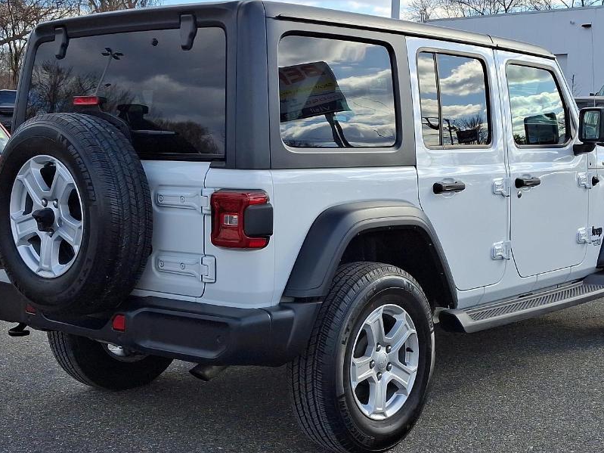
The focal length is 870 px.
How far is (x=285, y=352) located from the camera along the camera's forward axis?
3501 millimetres

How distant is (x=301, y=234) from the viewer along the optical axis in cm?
361

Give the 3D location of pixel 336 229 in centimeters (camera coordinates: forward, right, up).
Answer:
(362, 14, -1)

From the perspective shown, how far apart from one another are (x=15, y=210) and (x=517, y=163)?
2.69 metres

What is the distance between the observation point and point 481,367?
205 inches

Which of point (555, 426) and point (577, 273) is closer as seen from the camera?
point (555, 426)

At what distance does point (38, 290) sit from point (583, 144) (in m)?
3.44

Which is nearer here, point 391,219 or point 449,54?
point 391,219

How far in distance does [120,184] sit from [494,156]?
2.15m

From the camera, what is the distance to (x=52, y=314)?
395cm

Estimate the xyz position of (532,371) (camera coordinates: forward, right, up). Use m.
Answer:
(5.14, 1.37, -0.86)

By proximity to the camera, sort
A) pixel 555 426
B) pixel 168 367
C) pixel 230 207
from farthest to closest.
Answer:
1. pixel 168 367
2. pixel 555 426
3. pixel 230 207

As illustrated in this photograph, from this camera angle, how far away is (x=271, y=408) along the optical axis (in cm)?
449

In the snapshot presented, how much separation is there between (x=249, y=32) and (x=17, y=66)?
42.5m

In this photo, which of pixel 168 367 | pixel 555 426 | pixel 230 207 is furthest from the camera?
pixel 168 367

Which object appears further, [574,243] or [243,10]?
[574,243]

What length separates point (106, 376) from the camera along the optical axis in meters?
4.72

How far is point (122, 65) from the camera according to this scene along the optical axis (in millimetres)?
3939

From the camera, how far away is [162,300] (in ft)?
12.1

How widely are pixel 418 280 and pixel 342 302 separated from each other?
864 millimetres

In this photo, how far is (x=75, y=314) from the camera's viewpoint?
3.69 metres

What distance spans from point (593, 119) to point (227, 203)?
2877 mm

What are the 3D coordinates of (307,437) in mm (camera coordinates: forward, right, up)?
(4020, 25, -974)
